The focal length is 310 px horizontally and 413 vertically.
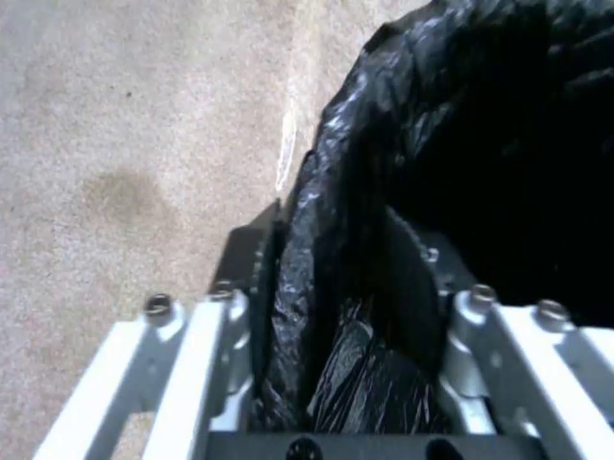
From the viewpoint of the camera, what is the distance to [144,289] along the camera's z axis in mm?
341

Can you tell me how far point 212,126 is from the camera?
16.29 inches

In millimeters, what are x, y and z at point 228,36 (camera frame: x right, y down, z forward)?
(-117, -216, 460)

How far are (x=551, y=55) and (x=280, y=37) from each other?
1.310ft

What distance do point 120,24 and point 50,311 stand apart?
11.75 inches

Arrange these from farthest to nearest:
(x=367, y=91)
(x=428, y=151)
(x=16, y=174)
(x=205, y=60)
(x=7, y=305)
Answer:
1. (x=205, y=60)
2. (x=16, y=174)
3. (x=7, y=305)
4. (x=428, y=151)
5. (x=367, y=91)

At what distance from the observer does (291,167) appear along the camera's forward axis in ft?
1.372

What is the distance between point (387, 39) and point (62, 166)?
0.393 m

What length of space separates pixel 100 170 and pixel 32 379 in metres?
0.178

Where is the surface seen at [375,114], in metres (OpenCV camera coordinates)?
(0.027, -0.035, 0.125)

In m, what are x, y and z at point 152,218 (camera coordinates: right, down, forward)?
(-0.181, -0.010, 0.365)

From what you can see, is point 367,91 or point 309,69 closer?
point 367,91

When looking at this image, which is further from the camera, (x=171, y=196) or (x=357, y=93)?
(x=171, y=196)

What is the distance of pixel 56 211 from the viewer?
1.140 ft

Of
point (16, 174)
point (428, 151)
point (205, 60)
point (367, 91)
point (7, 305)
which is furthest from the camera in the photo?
point (205, 60)

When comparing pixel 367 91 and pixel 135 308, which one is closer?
pixel 367 91

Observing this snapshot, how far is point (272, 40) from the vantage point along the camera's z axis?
473 millimetres

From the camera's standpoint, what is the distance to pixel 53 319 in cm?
32.0

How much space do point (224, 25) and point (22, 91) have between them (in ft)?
0.856

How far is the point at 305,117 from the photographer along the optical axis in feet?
1.459

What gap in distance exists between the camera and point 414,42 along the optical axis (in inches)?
5.16

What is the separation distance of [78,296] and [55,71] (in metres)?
0.228

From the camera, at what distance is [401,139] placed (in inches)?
5.62
